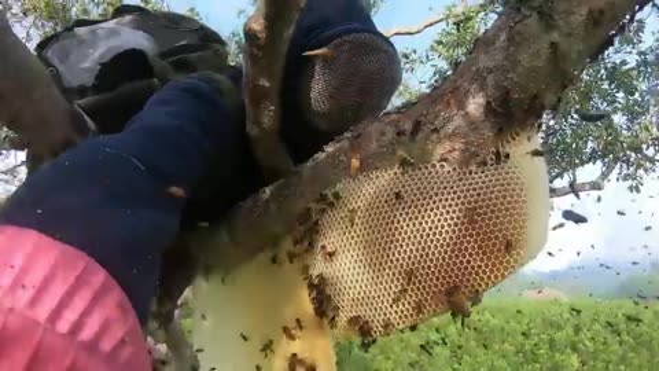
[request] How much distance separates the camera from the backpack (m)? Digits only.
[reply] 2.89
